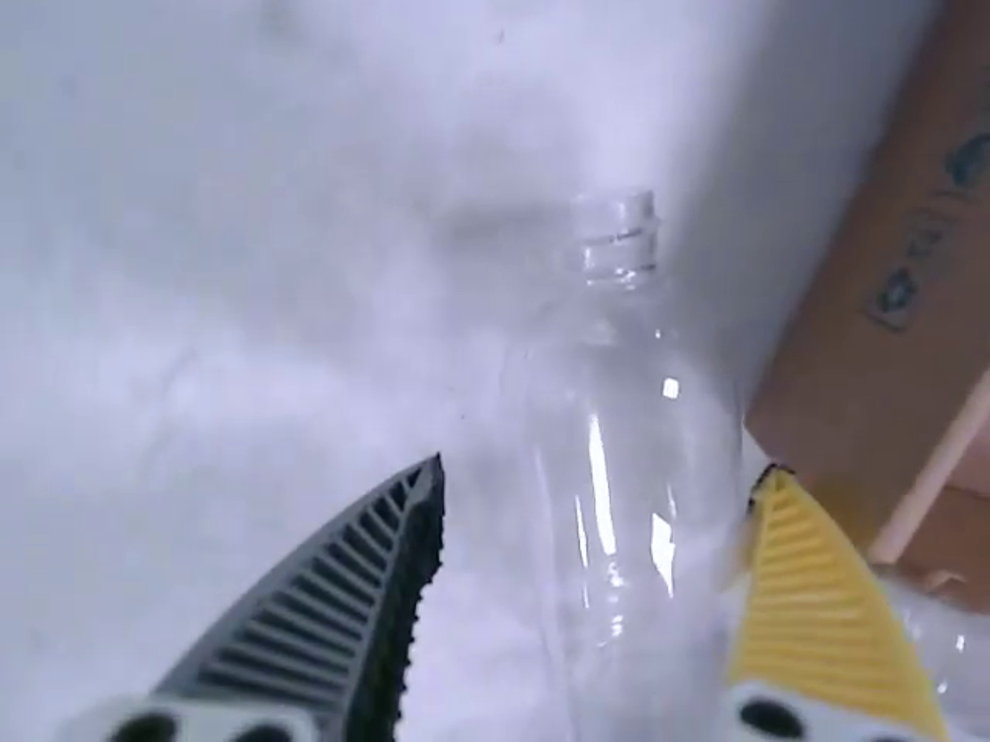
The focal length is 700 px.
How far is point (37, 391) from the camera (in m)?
0.145
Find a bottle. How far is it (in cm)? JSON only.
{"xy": [621, 390], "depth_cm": 15.0}
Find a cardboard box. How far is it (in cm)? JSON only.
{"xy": [871, 402], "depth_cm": 11.2}
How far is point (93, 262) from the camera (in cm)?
13.7
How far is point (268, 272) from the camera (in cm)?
13.9
